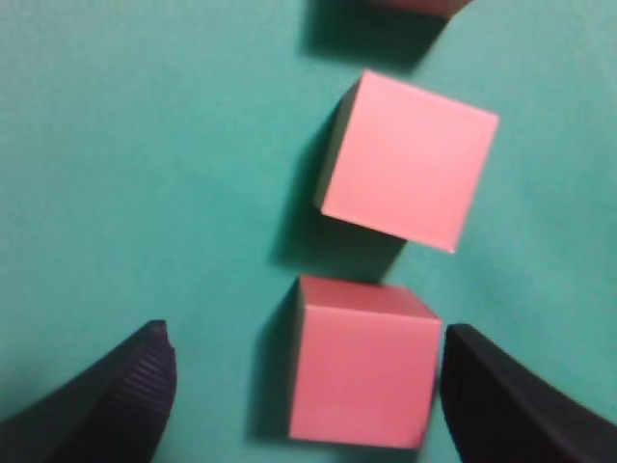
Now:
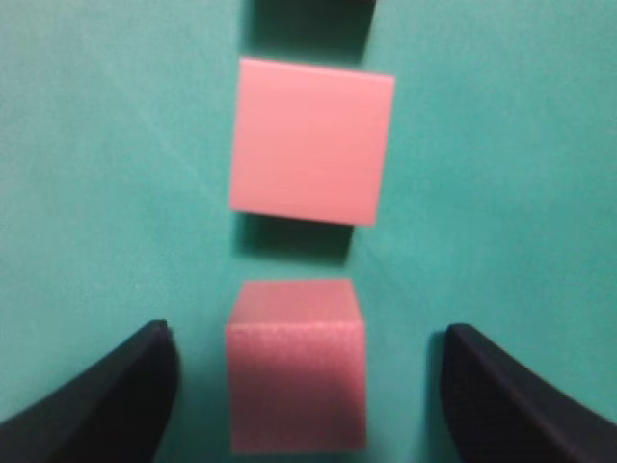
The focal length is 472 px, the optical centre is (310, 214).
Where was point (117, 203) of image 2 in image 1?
[594, 219]
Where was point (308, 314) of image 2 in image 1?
moved
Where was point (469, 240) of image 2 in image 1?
out of view
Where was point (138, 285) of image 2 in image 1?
[594, 298]
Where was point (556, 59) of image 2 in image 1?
out of view
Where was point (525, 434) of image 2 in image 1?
on the gripper
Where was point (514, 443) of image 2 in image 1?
on the gripper
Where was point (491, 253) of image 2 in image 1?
out of view
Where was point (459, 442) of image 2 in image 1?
on the gripper
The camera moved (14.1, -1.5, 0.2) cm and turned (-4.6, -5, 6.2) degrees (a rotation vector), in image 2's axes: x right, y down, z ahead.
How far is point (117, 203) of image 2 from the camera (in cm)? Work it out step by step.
In image 1: (594, 219)
Lens distortion: small
Corrected for the turn = (594, 219) rotated by (4.6, 5, -6.2) degrees = (652, 145)
Disparity in x = 652 - 117 = 535 px
Pixels from centre = 652 - 310 = 342 px
Depth = (focal length * move right - pixels from centre * move ahead) / disparity = (472 * 14.1 - 342 * 0.2) / 535 = (6655.2 - 68.4) / 535 = 6586.8 / 535 = 12.3 cm
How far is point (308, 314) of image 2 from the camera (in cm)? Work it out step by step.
In image 1: it moved, so can't triangulate
Depth: about 10.5 cm
